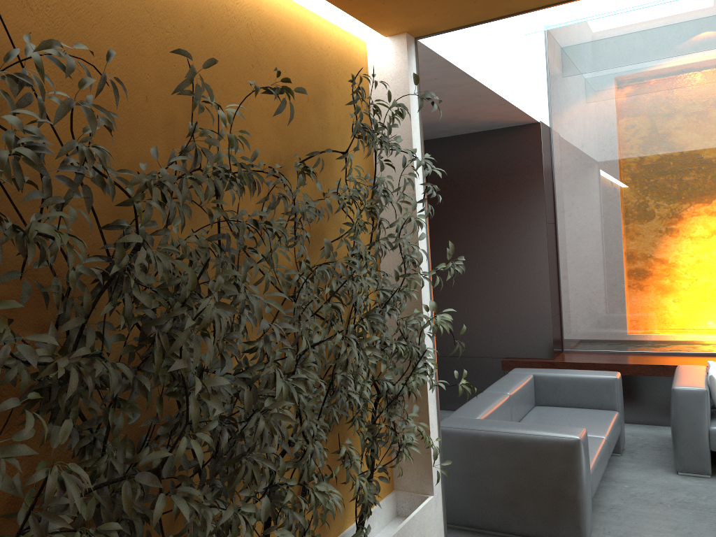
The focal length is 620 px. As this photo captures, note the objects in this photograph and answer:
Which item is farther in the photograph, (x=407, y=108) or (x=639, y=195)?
(x=639, y=195)

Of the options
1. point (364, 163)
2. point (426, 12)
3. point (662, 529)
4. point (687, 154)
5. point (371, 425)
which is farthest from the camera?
point (687, 154)

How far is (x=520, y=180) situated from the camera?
250 inches

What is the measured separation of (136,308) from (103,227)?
0.80 ft

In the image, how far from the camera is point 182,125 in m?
2.26

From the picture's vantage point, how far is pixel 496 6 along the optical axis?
3.16m

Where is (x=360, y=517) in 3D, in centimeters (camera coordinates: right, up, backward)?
(1, -123, -305)

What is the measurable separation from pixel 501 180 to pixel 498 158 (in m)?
0.23

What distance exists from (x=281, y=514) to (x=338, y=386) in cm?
56

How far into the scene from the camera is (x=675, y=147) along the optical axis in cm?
607

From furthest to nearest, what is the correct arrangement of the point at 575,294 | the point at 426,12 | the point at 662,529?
the point at 575,294, the point at 662,529, the point at 426,12

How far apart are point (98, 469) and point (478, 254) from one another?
540 centimetres

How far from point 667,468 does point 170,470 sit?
4359 mm

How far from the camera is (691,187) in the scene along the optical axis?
6024 millimetres

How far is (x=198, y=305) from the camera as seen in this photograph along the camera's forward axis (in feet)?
6.17

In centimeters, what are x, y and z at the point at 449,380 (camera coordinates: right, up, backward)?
(101, -124, -684)

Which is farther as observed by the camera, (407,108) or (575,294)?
(575,294)

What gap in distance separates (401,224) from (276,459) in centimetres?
173

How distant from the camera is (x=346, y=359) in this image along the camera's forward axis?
224 cm

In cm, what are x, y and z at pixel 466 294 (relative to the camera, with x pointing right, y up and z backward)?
(117, -28, -669)

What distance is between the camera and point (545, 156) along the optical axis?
6.36m

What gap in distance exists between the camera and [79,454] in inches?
64.5

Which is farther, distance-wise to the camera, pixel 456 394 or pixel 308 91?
pixel 456 394
